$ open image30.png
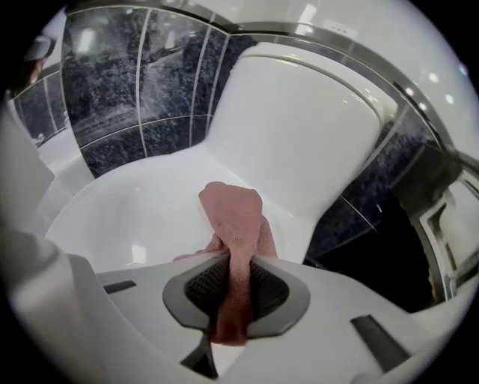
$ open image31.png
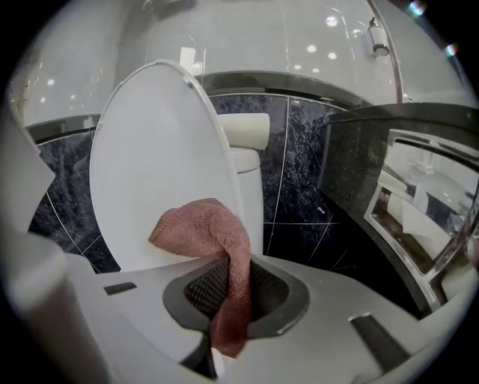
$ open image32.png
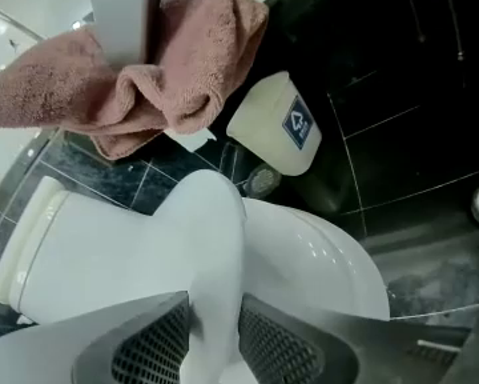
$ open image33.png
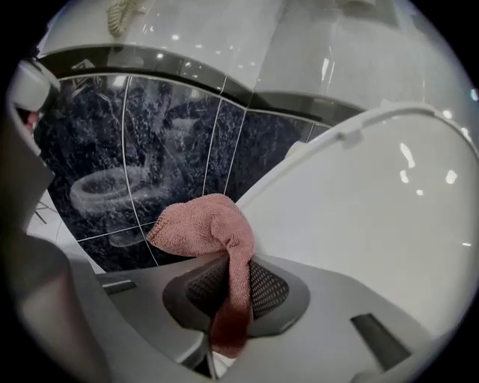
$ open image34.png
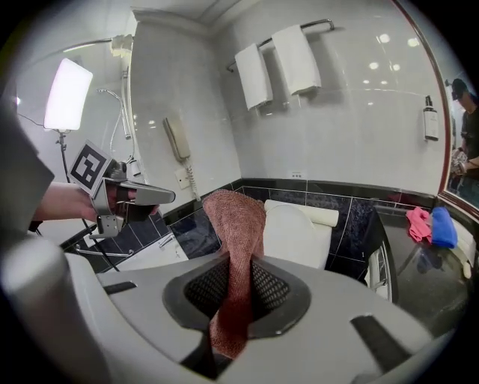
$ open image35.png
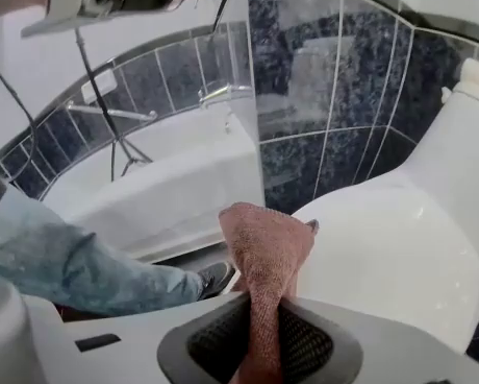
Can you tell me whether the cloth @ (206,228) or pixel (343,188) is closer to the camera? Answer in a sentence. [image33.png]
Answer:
Pixel (343,188) sits closer.
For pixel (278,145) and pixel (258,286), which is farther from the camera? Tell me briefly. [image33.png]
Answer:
Probably pixel (278,145).
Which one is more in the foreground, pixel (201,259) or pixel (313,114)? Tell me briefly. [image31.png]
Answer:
Closer: pixel (201,259)
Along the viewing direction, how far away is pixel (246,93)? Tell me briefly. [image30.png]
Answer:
Depth: 18.5 centimeters.
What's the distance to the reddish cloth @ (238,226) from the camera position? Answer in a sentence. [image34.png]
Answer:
The reddish cloth @ (238,226) sits about 10.1 centimeters away.
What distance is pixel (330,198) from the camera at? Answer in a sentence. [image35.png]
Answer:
Pixel (330,198) sits about 24.3 centimeters away.
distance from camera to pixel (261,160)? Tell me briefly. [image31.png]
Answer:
Maybe 30.9 centimeters.
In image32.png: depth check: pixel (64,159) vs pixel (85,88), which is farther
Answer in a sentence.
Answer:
Pixel (64,159), it's more distant.
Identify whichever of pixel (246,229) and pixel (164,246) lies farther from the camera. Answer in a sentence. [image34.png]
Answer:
The more distant is pixel (164,246).
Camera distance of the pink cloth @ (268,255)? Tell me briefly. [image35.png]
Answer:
Roughly 9.5 centimeters.
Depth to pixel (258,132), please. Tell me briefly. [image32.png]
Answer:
Approximately 61.7 centimeters.
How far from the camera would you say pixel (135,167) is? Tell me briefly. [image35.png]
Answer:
71.7 centimeters or so.
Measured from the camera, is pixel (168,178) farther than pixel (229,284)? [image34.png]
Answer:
yes
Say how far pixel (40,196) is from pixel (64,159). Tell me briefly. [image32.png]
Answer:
Straight line: 19.1 centimeters.
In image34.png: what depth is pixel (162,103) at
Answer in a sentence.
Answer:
It's 38.3 centimeters away.
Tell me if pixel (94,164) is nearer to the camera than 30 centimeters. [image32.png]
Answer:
no
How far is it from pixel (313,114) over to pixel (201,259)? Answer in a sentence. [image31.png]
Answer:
I get 38.3 centimeters.
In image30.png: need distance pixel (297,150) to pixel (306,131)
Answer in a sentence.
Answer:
The distance is about 3.7 centimeters.
